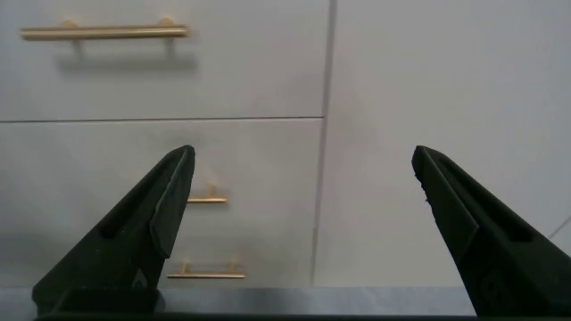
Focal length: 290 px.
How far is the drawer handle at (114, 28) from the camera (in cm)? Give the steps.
Physical size ≈ 13.3 cm
Edge pixels: (20, 31), (186, 27)
Size in pixels = √((186 - 20)² + (31 - 27)²) = 166 px
Distance from the camera = focal length × physical size / size in pixels = 290 × 13.3 / 166 = 23.2 cm
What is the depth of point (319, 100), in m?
0.30
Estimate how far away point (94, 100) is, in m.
0.30
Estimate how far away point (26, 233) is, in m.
0.49
